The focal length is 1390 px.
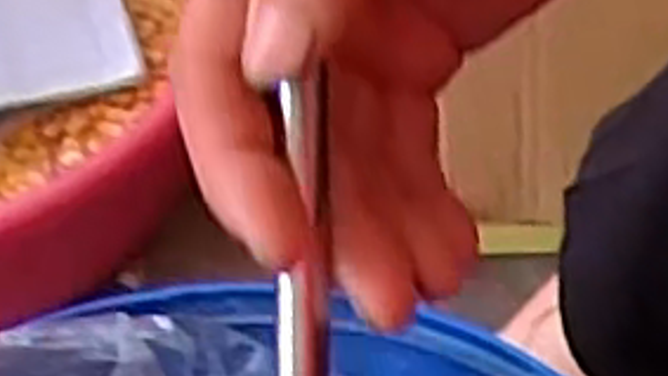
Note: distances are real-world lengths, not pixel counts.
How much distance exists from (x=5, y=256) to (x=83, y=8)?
145 millimetres

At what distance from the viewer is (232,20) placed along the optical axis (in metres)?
0.263

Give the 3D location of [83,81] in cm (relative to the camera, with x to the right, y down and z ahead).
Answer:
(-11.9, -5.1, 68.3)

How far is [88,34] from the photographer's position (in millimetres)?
702

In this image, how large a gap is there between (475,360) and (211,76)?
0.153m

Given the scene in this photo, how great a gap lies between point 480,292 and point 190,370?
380 millimetres

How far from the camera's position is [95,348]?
12.62 inches

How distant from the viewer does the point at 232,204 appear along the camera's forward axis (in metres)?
0.258

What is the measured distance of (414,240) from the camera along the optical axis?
281 millimetres

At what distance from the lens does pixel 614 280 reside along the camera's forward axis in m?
0.493

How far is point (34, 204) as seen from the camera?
630mm

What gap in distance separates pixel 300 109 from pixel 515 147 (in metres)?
0.381

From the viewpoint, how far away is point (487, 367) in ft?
1.262

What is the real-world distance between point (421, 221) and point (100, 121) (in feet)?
1.394

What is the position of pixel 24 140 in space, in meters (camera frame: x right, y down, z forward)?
(-0.145, -0.022, 0.681)

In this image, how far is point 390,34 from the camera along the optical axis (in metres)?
0.308

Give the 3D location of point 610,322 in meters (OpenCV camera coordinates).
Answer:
(0.099, 0.048, 0.493)
